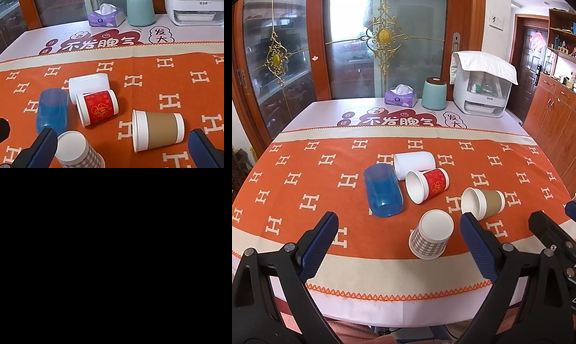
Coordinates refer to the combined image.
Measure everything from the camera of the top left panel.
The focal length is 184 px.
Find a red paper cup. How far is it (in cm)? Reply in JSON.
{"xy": [97, 107], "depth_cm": 35.7}
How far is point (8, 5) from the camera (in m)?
0.912
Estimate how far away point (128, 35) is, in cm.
68.9
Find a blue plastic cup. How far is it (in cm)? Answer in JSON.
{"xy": [52, 111], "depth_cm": 36.0}
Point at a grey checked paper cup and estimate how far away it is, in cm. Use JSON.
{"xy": [81, 158], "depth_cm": 24.6}
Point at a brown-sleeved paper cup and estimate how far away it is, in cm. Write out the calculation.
Position in the image: (157, 129)
Endpoints: (157, 112), (158, 147)
Apparent size = √((158 - 157)² + (147 - 112)²) = 35 px
Physical size ≈ 6.1 cm
Distance from the camera = focal length · physical size / apparent size = 184 · 6.1 / 35 = 32.1 cm
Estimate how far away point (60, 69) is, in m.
0.570
